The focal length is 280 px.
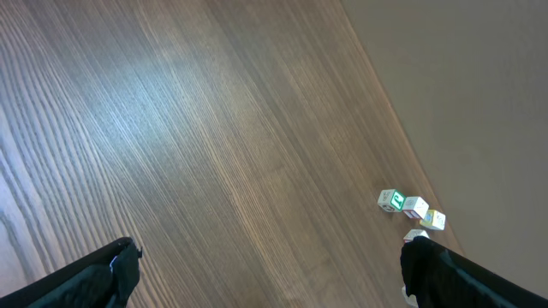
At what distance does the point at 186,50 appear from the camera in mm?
415

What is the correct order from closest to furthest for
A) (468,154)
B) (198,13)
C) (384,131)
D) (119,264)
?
(119,264), (198,13), (468,154), (384,131)

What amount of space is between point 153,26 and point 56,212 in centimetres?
27.7

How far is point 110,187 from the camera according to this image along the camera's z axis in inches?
13.38

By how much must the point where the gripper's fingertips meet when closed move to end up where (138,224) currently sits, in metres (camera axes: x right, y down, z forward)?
(-0.169, 0.053, 0.249)

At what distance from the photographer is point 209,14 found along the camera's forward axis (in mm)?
443

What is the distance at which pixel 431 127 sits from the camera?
524mm

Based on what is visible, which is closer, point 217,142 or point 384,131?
point 217,142

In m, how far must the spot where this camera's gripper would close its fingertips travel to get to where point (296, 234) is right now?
0.348

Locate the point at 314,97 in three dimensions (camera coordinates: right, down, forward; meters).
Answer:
(0.071, -0.102, 0.497)

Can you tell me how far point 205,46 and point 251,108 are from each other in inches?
4.65

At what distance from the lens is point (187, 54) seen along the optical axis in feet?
1.361

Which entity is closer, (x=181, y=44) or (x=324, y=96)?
(x=181, y=44)

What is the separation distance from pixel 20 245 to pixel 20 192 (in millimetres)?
57

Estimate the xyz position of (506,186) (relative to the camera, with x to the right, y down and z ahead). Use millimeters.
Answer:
(383, 51, 455)

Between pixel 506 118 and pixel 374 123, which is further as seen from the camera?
pixel 374 123

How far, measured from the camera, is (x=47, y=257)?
0.995 ft

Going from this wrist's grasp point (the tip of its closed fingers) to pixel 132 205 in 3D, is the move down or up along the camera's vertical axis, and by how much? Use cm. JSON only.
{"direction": "down", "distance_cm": 3.0}

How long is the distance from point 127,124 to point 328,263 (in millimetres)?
360

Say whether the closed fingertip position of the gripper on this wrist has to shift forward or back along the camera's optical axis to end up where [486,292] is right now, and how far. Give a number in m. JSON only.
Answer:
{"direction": "back", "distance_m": 0.033}

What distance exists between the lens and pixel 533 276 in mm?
482

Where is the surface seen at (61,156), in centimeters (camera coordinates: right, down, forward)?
(-25.3, 0.1, 32.6)

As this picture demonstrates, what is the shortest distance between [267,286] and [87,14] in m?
0.447

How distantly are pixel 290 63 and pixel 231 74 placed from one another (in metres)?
0.114

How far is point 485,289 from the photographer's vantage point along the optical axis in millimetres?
63

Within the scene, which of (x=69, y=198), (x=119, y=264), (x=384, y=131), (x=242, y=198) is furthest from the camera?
(x=384, y=131)

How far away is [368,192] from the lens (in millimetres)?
504
